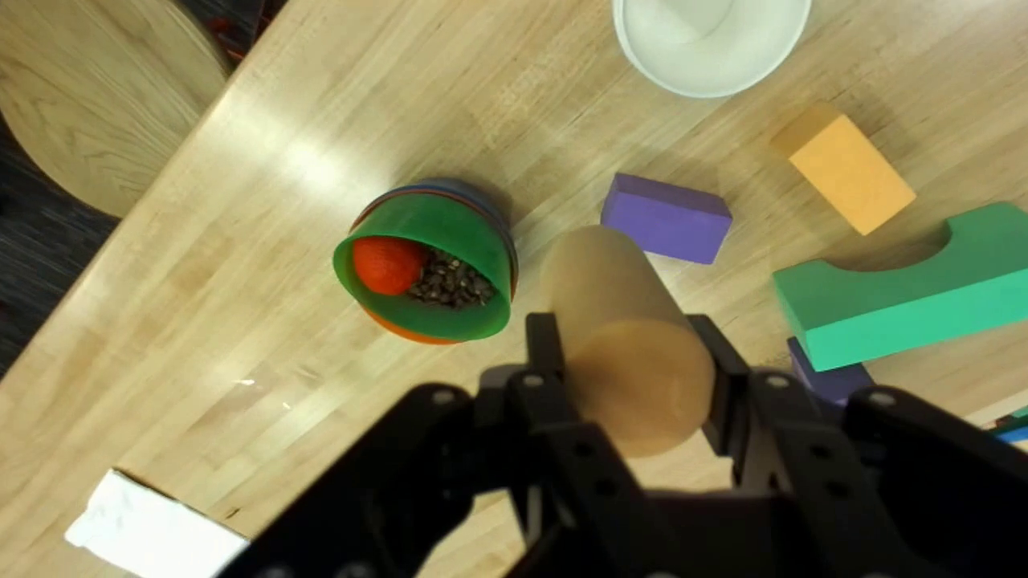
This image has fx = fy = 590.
Q1. Judging from the image, how far is the purple block seen at (667, 221) from the stacked bowls seen at (434, 216) in inches?
A1. 5.9 inches

Q2. What is the maximum extent of the purple block seen at (667, 221) in inches?
A2. 3.2 inches

Q3. Width of the purple block seen at (667, 221) please. [inches]
A3. 1.9 inches

